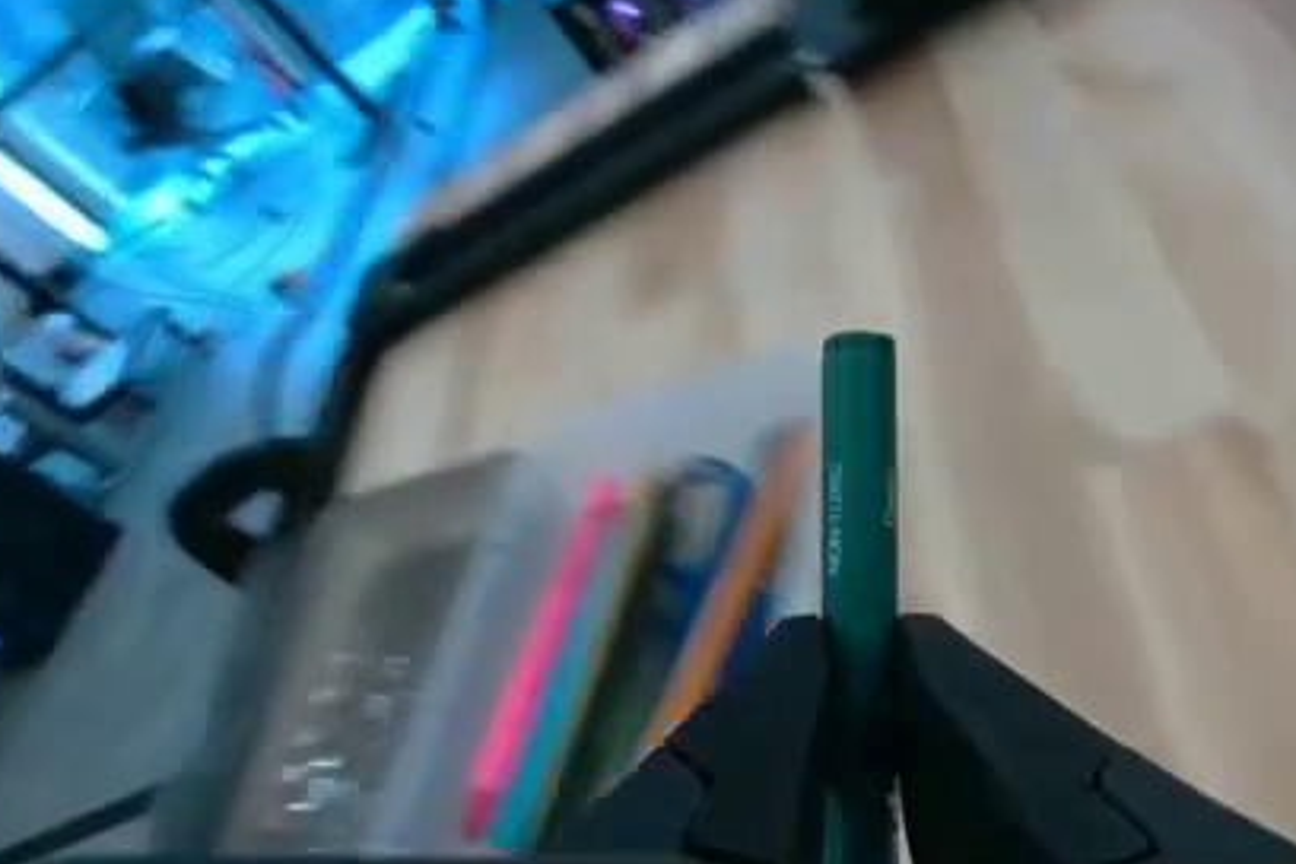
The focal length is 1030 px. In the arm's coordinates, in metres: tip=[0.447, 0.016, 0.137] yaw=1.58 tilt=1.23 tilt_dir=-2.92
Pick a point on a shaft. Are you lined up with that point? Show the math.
Shaft: at (856, 595)
Where the gripper would land if lowered straight down: (868, 668)
Gap right in the picture ≈ 0.006 m
Gap up in the picture ≈ -0.002 m
Picture right, in the arm's axes = (cos(yaw), sin(yaw)) = (cos(1.58), sin(1.58)) = (-0.009, 1.000)
Picture up, in the arm's axes = (-sin(yaw), cos(yaw)) = (-1.000, -0.009)
Move = gap right × picture right + gap up × picture up = 0.006 × (-0.009, 1.000) + (-0.002) × (-1.000, -0.009) = (0.002, 0.006) m
New position = tip + move = (0.447, 0.016) + (0.002, 0.006) = (0.449, 0.022) m
Length of the move = √(0.002² + 0.006²) = 0.006 m
Lined up (within 0.02 m)? 0.006 < 0.02, so yes
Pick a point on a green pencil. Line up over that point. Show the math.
Green pencil: at (856, 452)
Where the gripper would land if lowered straight down: (868, 668)
Gap right in the picture ≈ 0.011 m
Gap up in the picture ≈ 0.008 m
Picture right, in the arm's axes = (cos(yaw), sin(yaw)) = (cos(1.58), sin(1.58)) = (-0.009, 1.000)
Picture up, in the arm's axes = (-sin(yaw), cos(yaw)) = (-1.000, -0.009)
Move = gap right × picture right + gap up × picture up = 0.011 × (-0.009, 1.000) + 0.008 × (-1.000, -0.009) = (-0.008, 0.011) m
New position = tip + move = (0.447, 0.016) + (-0.008, 0.011) = (0.439, 0.027) m
Length of the move = √((-0.008)² + 0.011²) = 0.014 m
Lined up before the move (within 0.02 m)? 0.014 < 0.02, so yes
